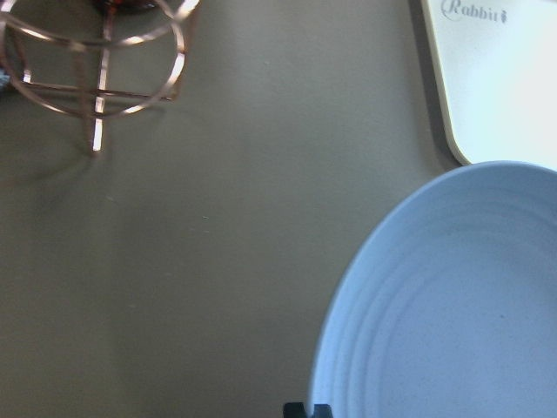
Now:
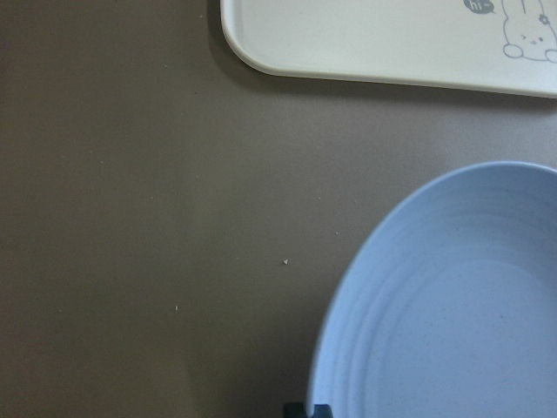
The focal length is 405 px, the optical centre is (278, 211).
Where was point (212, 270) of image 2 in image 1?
hidden
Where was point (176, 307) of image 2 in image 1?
hidden
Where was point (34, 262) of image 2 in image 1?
hidden
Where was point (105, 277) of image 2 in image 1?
hidden
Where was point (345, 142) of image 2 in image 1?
hidden
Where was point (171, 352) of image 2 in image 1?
hidden
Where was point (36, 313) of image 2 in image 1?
hidden
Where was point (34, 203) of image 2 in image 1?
hidden
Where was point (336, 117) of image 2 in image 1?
hidden
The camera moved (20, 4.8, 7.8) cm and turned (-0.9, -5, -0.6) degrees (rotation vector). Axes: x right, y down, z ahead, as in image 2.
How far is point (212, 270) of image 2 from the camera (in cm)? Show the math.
In image 1: hidden, so can't triangulate
Depth ≈ 21.9 cm
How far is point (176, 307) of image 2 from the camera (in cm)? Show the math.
In image 1: hidden, so can't triangulate
Depth ≈ 21.1 cm
